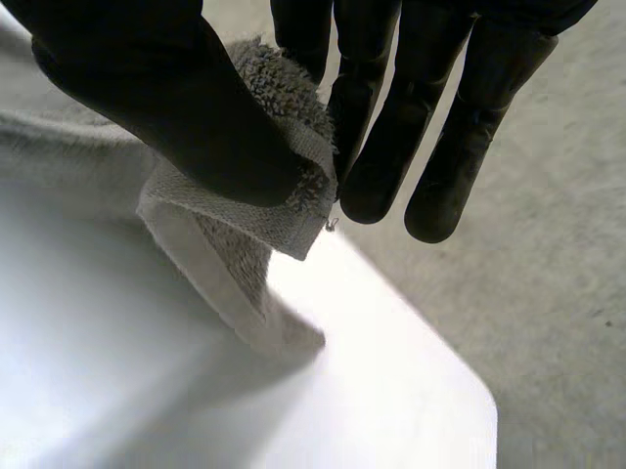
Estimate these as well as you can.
- which nearer the surface at (157, 413) or the surface at (346, 442): surface at (157, 413)
- closest to lens, the surface at (377, 417) or the surface at (343, 306): surface at (377, 417)
- the surface at (494, 329) depth (mm): 637
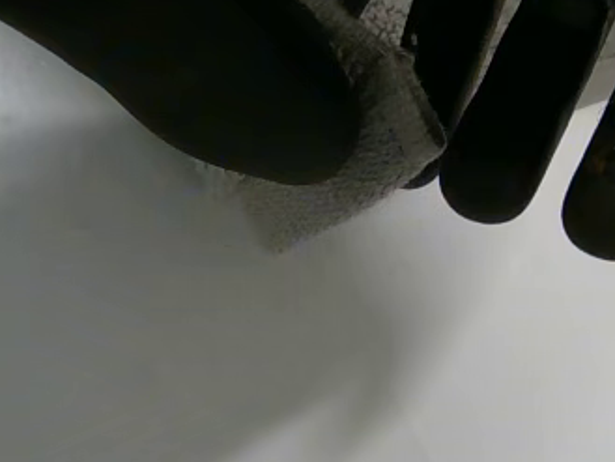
- which nearer the surface at (165, 335) or the surface at (550, 397): surface at (165, 335)
- closest to lens, the surface at (529, 290) or the surface at (34, 154): surface at (34, 154)
- the surface at (232, 360) depth (mm): 164
